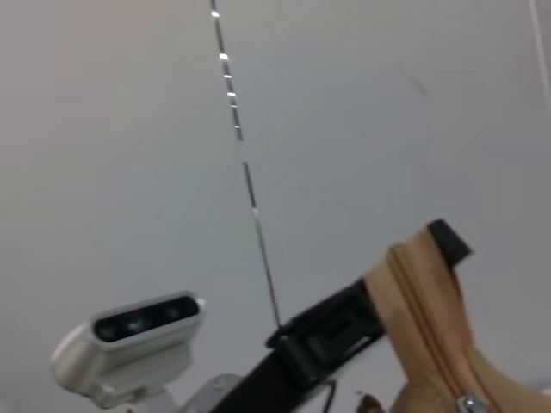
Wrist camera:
Estimate depth: pixel (296,390). Use centimetres. Number only.
Answer: 23.6
Looking at this photo, what's the depth of pixel (159,41) (centimetres)? Number only.
Answer: 63.4
Let me check the distance from pixel (102,39) to pixel (296,390). Use centimetres. Number only.
Answer: 53.5
How far off is pixel (197,188) from whoever took this picture (centimetres)? Number only.
Answer: 64.9
